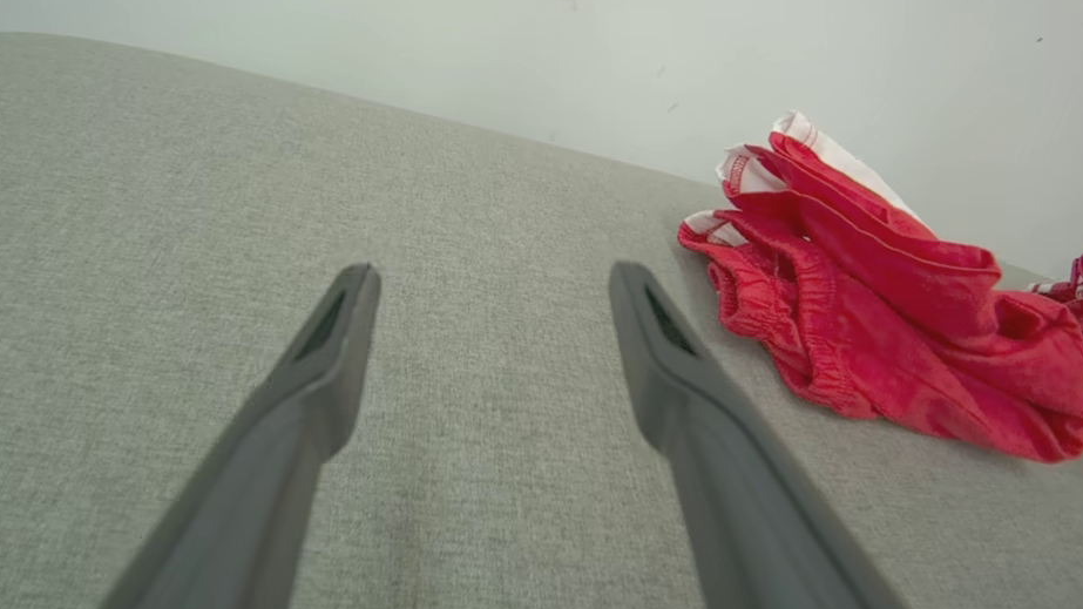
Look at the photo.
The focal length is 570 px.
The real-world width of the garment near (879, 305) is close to 9 cm.
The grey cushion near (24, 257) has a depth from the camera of 21 cm.
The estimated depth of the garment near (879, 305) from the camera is 25 cm.
